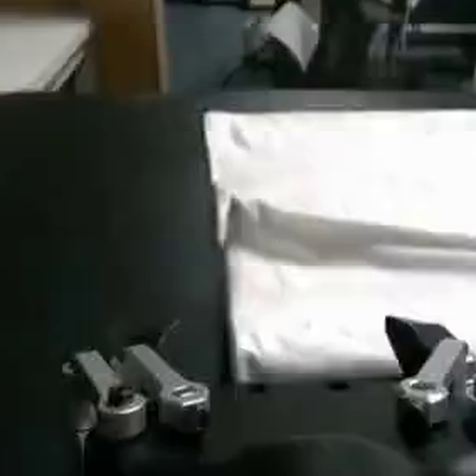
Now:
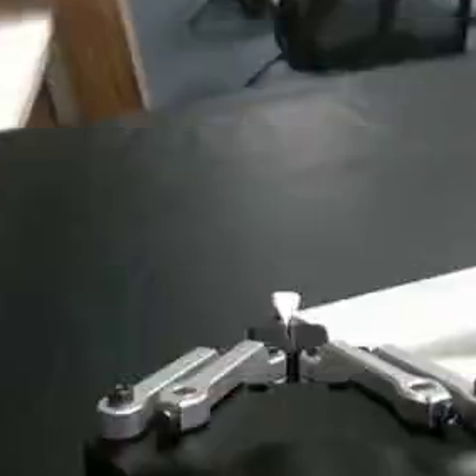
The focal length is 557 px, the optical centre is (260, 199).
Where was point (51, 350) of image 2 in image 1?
[20, 255]
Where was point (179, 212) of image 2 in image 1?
[176, 169]
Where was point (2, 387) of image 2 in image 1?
out of view
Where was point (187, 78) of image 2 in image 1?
hidden
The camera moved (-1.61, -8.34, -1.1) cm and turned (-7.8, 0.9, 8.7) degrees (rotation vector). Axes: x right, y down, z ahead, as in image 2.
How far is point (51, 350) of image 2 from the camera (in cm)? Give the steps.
Match in image 1: (20, 255)
Lens distortion: small
Corrected for the turn = (20, 255) rotated by (7.8, -0.9, -8.7) degrees = (17, 216)
Parallax in y = 216 - 350 = -134 px
Pixels from centre = 216 - 199 = 17 px
Depth = (focal length * move down - pixels from centre * move ahead) / parallax = (557 * (-8.34) - 17 * (-1.1)) / (-134) = (-4645.38 - (-18.7)) / (-134) = -4626.68 / (-134) = 34.5 cm
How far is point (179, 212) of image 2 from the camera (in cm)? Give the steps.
Match in image 1: (176, 169)
Lens distortion: small
Corrected for the turn = (176, 169) rotated by (7.8, -0.9, -8.7) degrees = (156, 106)
Parallax in y = 106 - 212 = -106 px
Pixels from centre = 106 - 199 = -93 px
Depth = (focal length * move down - pixels from centre * move ahead) / parallax = (557 * (-8.34) - (-93) * (-1.1)) / (-106) = (-4645.38 - 102.3) / (-106) = -4747.68 / (-106) = 44.8 cm
